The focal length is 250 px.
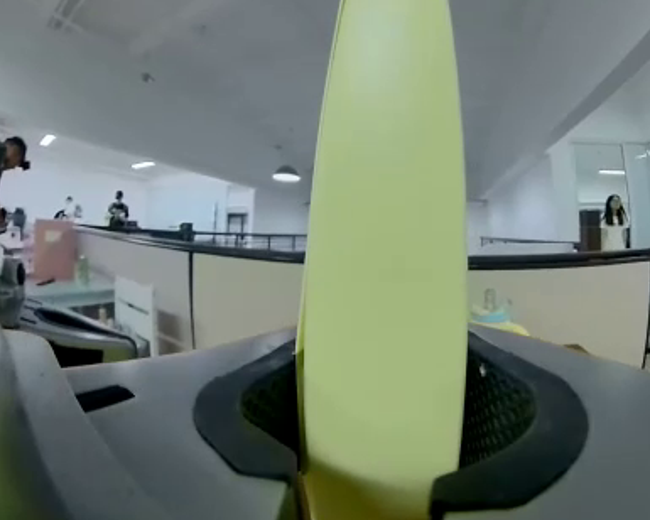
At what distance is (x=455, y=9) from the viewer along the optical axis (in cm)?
164.1

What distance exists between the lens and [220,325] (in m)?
1.088

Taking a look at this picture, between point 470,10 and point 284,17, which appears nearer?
point 470,10

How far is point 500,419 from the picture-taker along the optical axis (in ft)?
0.209

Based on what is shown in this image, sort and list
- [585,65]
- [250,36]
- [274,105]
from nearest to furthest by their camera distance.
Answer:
1. [585,65]
2. [250,36]
3. [274,105]

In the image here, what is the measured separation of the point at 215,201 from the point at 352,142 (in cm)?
646.8

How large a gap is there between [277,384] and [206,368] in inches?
0.84

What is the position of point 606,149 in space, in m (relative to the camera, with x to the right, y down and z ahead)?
(3.766, -1.301, 1.907)

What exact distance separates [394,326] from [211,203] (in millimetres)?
6462

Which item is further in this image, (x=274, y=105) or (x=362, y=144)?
(x=274, y=105)

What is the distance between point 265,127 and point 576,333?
541.8 cm

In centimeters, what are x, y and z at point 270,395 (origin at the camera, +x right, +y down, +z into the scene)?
(-1.8, 4.2, 8.0)

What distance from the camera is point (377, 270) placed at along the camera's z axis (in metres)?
0.075

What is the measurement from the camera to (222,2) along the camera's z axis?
1.970 meters

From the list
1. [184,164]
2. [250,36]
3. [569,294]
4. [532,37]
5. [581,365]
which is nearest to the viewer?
[581,365]

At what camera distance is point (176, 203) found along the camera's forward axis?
5.483 m

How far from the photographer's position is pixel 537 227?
9.419 feet

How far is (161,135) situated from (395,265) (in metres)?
5.675

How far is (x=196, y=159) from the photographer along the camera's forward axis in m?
4.821

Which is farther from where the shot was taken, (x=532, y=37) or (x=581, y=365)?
(x=532, y=37)

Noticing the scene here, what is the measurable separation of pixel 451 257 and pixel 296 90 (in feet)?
14.577

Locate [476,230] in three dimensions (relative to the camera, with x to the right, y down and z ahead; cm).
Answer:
(319.5, -52.5, 478.2)

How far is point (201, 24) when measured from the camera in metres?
2.294
